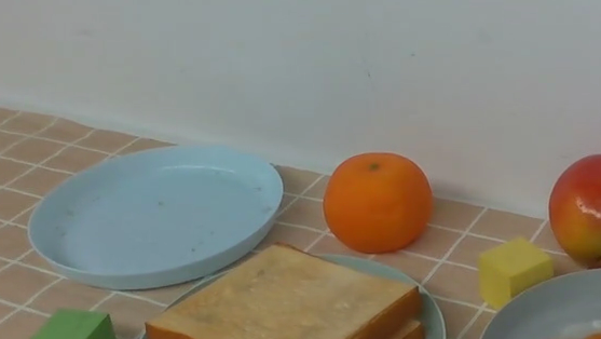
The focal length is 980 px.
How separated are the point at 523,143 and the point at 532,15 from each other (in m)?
0.097

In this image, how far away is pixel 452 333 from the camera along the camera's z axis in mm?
605

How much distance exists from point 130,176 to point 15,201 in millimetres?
94

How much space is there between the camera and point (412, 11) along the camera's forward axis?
0.696 meters

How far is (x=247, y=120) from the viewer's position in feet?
2.747

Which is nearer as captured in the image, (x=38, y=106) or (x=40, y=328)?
(x=40, y=328)

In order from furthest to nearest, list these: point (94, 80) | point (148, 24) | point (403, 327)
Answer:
point (94, 80) > point (148, 24) > point (403, 327)

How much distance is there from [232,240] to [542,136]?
23.8cm

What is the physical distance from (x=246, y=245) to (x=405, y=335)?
16.7cm

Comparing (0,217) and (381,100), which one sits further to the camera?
(0,217)

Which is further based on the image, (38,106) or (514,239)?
(38,106)

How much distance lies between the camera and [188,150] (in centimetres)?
83.3

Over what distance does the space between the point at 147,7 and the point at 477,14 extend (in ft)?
0.988

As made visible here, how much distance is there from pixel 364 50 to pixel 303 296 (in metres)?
0.225

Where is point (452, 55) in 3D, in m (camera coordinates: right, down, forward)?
(0.108, -0.081, 0.693)

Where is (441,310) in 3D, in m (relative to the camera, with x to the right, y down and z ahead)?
(0.087, 0.087, 0.593)

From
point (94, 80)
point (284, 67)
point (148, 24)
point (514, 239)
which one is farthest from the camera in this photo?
point (94, 80)

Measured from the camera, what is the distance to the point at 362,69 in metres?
0.745

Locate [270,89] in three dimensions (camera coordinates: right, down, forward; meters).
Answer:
(-0.024, -0.065, 0.805)

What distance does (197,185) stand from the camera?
31.90 inches

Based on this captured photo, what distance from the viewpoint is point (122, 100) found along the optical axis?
35.92 inches

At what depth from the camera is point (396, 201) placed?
2.200 ft

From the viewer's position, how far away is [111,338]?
617 millimetres
